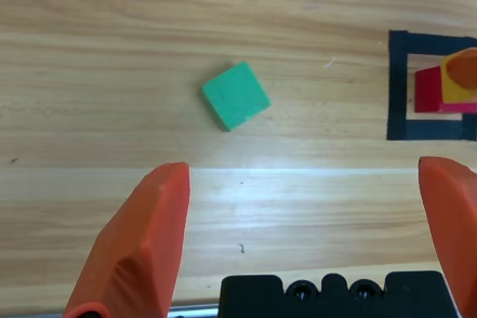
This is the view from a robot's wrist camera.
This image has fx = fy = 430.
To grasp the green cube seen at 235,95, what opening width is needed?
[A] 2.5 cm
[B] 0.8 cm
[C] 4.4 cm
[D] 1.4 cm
C
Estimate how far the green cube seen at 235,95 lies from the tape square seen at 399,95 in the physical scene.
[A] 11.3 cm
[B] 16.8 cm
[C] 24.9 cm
B
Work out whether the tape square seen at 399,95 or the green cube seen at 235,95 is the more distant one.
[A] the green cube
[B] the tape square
B
